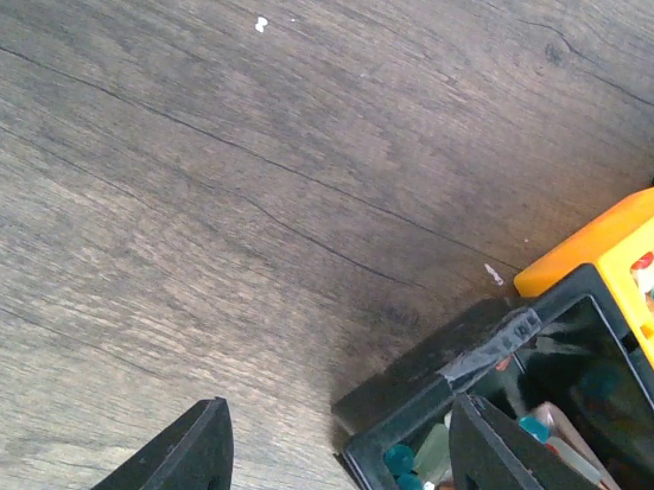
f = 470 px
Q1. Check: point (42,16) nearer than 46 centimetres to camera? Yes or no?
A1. Yes

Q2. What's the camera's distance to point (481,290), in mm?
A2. Looks like 253 millimetres.

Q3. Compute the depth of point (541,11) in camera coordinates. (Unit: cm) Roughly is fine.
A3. Approximately 29 centimetres.

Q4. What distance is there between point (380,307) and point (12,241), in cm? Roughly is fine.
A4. The distance is about 17 centimetres.

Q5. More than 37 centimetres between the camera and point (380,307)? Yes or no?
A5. No

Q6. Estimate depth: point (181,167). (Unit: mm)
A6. It's roughly 228 millimetres from the lens.

